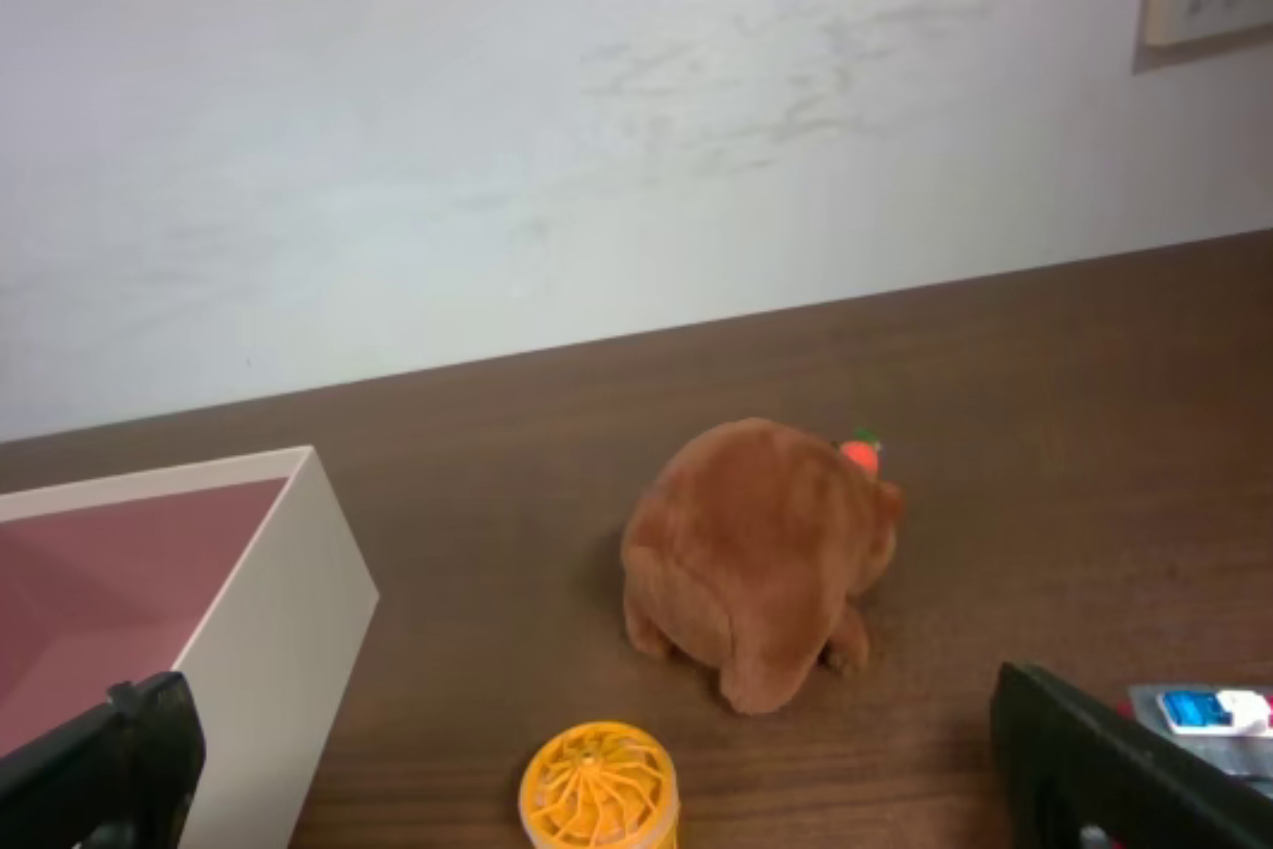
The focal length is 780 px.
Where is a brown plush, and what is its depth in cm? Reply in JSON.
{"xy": [758, 538], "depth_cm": 27.6}
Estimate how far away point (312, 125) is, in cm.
56.3
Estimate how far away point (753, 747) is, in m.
0.285
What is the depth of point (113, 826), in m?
0.081
